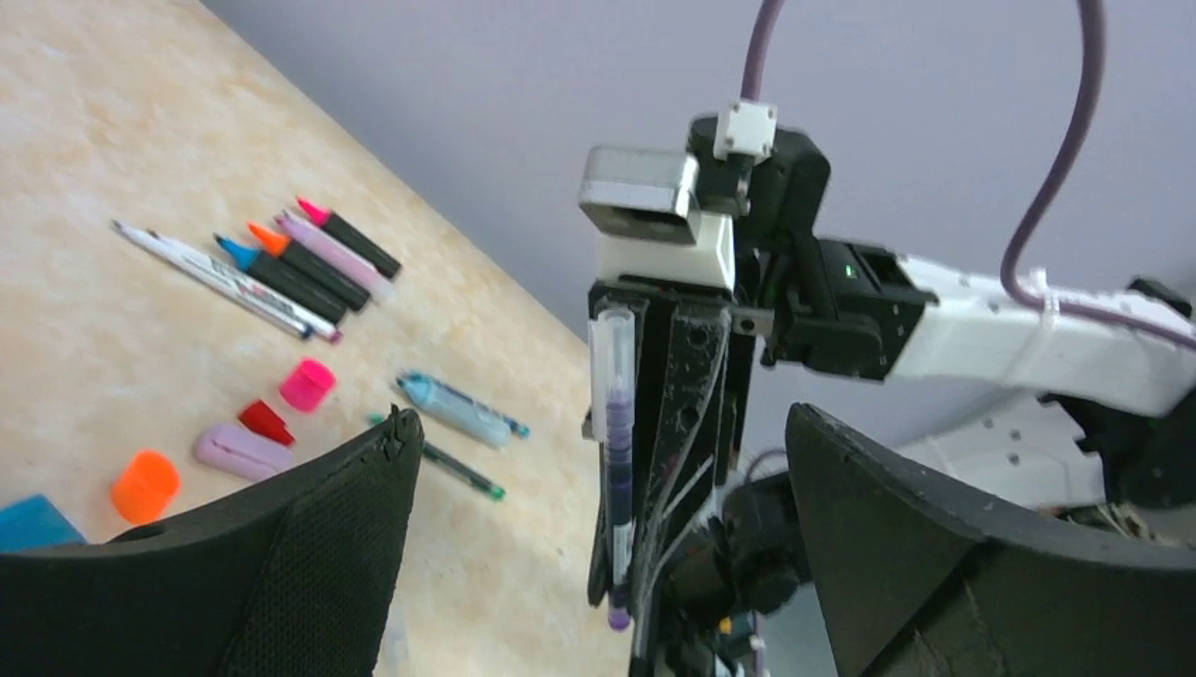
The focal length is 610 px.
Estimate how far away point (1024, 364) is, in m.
0.353
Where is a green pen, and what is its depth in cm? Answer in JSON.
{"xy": [463, 476], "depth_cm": 45.7}
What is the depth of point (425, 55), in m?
0.652
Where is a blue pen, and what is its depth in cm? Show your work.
Location: (471, 419)
Opposite edges: (400, 380), (509, 440)
Size in pixels = sqrt((509 - 400)**2 + (440 - 380)**2) = 124 px
Real size ~ 10.2 cm
Depth = focal length * real size / size in pixels = 610 * 10.2 / 124 = 50.2 cm
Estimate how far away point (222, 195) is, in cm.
45.9
